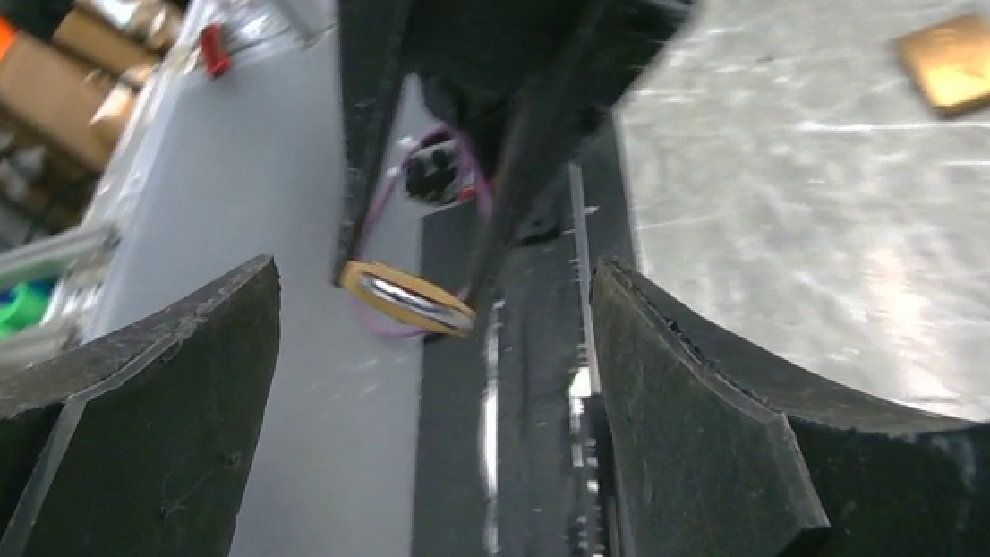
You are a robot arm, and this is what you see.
<question>Please work out how wide the padlock is. (in cm)</question>
<answer>1.4 cm</answer>
<question>How far back from the lens is the padlock?
1. 9.7 cm
2. 13.9 cm
3. 20.0 cm</question>
<answer>3</answer>
<question>What's the real length of the padlock, longest dimension?
1. 4.0 cm
2. 2.5 cm</question>
<answer>1</answer>
